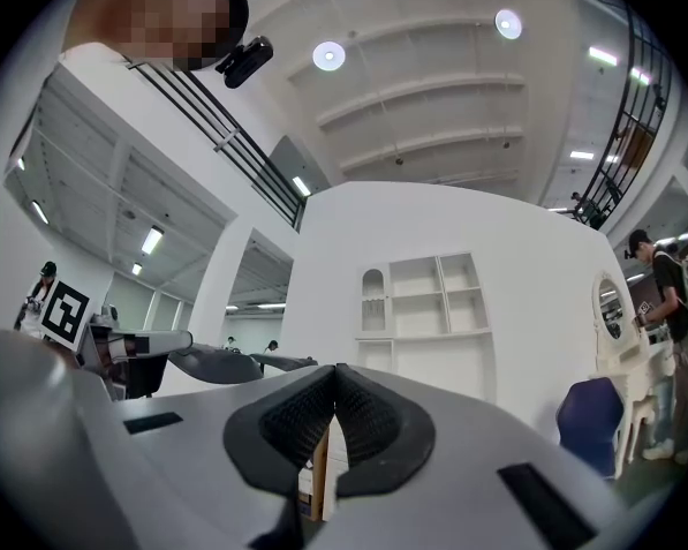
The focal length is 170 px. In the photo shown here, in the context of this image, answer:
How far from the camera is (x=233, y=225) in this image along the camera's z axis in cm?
157.3

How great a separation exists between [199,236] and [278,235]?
1409 millimetres

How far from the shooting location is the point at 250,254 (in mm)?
2714

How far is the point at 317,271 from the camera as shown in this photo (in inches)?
81.89

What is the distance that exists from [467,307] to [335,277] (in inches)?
51.82

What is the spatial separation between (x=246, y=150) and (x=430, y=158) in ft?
15.889

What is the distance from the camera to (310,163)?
3546 millimetres

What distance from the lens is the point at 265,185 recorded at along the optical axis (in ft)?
7.541

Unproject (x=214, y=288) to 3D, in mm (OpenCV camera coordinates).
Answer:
(-1122, 116, 1294)

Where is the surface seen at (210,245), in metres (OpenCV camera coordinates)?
(-2.191, -0.507, 2.404)

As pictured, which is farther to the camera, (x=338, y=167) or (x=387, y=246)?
(x=338, y=167)

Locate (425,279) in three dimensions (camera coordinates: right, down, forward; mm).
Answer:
(749, 40, 1515)

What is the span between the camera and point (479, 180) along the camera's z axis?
437.5 cm

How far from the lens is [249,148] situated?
2002mm

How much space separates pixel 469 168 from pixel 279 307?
698.1cm

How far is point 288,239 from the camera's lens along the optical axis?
2.332 m

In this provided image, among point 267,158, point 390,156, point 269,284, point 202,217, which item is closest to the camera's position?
point 202,217

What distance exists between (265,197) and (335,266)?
4.938ft

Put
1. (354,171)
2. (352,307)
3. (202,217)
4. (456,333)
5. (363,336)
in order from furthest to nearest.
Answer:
(354,171) → (202,217) → (352,307) → (363,336) → (456,333)

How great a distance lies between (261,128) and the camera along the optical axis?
2.268 m

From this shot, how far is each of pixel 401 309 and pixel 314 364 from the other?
0.872 metres

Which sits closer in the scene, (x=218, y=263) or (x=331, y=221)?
(x=218, y=263)
